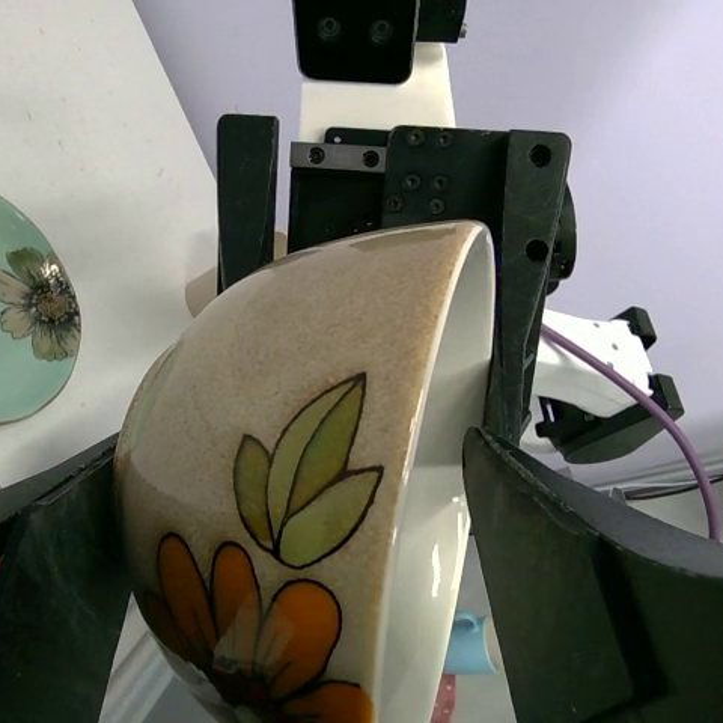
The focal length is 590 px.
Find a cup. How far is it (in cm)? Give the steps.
Location: (472, 654)
Endpoints: (471, 613), (471, 674)
Size in pixels = 674 - 613 = 61 px
Real size ≈ 9.3 cm
Depth = focal length · real size / size in pixels = 590 · 9.3 / 61 = 90.0 cm
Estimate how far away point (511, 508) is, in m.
0.109
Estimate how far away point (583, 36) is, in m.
0.694
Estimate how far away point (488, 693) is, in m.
1.025
